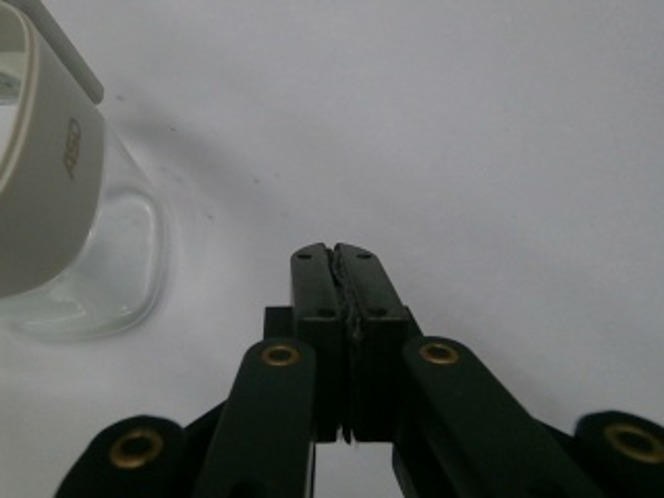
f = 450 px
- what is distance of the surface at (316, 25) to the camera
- approx. 245 millimeters
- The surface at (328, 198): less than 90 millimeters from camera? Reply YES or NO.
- NO
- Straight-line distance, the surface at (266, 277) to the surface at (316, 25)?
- approx. 145 millimeters
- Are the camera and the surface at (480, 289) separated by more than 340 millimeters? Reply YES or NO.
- NO
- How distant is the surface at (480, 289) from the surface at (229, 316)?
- approx. 106 millimeters
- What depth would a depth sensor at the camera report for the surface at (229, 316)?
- approx. 188 millimeters
